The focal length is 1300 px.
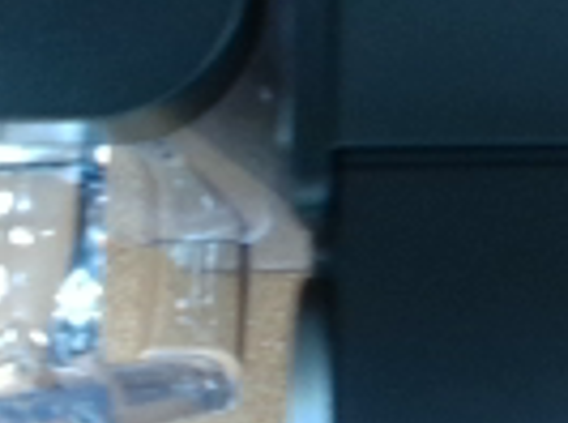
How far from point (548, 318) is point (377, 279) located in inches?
0.80

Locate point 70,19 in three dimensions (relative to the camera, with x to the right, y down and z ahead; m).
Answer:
(-0.026, -0.023, 0.161)

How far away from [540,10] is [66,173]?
73 mm

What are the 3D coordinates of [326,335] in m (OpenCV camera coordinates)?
(0.005, 0.015, 0.156)

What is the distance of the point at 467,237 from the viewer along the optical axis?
153 mm

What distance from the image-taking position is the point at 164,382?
0.791 feet

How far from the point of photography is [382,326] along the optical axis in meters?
0.153

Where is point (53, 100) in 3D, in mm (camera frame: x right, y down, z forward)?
(-28, -13, 161)

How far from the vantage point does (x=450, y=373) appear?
0.498ft

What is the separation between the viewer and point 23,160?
186mm

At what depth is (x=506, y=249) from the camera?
0.501 feet

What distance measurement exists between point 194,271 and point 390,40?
19.6cm

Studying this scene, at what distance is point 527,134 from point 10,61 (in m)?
0.063

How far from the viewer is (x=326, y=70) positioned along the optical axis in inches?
6.19

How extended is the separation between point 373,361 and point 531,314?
19 millimetres

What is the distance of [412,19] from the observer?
156 mm

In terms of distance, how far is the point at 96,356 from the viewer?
19.4 cm

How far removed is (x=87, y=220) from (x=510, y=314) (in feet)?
0.222

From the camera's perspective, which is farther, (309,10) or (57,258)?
(57,258)
